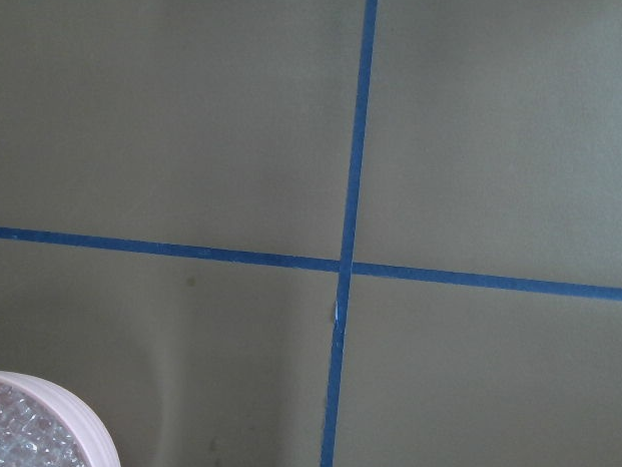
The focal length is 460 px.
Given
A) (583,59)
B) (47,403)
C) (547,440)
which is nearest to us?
(47,403)

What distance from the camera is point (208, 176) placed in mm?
405

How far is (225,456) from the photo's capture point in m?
0.380

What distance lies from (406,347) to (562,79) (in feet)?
0.875

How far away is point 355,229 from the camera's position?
39.5 cm

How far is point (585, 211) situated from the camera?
388mm

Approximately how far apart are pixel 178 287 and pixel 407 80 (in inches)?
10.52

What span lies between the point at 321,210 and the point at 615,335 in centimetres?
26.2

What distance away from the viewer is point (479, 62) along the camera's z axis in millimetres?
405

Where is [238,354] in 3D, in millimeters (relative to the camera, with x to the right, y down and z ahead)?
(-61, 101, 389)

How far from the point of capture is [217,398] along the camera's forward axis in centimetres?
38.5

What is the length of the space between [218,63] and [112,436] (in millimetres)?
334

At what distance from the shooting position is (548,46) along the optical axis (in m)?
0.404

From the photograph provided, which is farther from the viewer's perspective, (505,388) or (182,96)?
(182,96)

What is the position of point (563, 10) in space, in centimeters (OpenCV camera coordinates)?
(22.2, -19.6, 40.6)

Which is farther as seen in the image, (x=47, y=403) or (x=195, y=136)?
(x=195, y=136)

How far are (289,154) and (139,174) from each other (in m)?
0.134

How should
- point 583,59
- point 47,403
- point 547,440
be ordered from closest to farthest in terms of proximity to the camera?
point 47,403
point 547,440
point 583,59

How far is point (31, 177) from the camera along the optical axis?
1.351 feet

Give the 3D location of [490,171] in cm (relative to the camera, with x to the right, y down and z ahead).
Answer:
(15.3, -5.2, 39.5)

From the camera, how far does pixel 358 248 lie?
1.290ft

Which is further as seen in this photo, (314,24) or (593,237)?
(314,24)

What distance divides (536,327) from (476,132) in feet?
0.559
